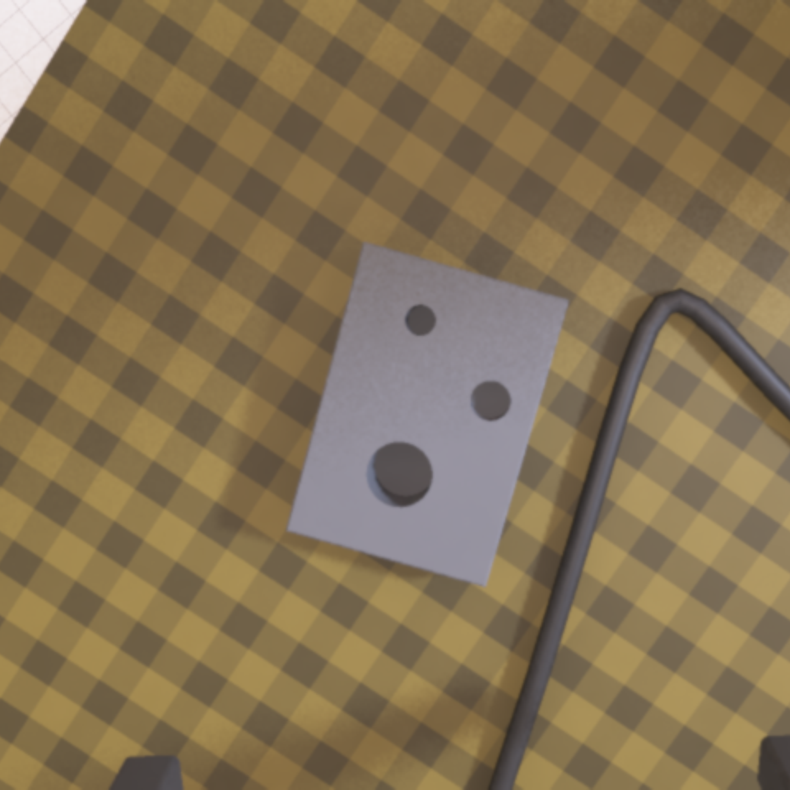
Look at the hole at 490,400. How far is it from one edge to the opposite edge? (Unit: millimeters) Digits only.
9
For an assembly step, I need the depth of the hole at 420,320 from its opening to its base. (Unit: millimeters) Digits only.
8
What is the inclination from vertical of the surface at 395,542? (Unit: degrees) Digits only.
90
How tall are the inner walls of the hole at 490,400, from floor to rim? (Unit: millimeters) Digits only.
6
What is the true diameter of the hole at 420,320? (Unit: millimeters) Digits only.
7
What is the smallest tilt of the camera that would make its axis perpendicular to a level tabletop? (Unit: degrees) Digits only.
8
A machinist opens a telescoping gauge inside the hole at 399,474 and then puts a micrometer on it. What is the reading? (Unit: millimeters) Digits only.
15
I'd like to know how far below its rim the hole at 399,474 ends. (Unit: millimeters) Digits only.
13
